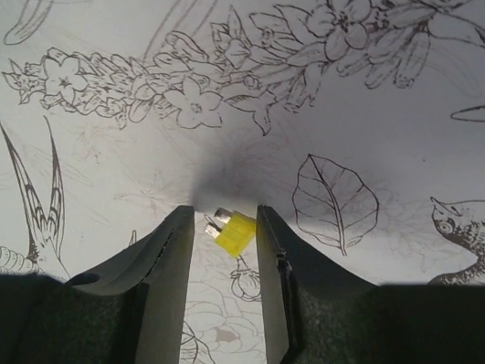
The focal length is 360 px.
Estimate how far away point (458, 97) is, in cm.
11.7
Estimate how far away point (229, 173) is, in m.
0.14
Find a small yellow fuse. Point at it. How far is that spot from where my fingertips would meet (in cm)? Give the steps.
Where the fingertips would meet: at (214, 214), depth ≈ 14.9 cm
Small yellow fuse: at (238, 230), depth ≈ 15.6 cm
Ahead = object depth - fingertip depth = 15.6 - 14.9 = 0.7 cm
Right of the fingertips ≈ 1.0 cm
Down from the fingertips ≈ 0.8 cm
Straight-line distance = √(ahead² + right² + down²) = √(0.7² + 1.0² + 0.8²) = 1.5 cm
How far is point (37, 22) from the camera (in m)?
0.13
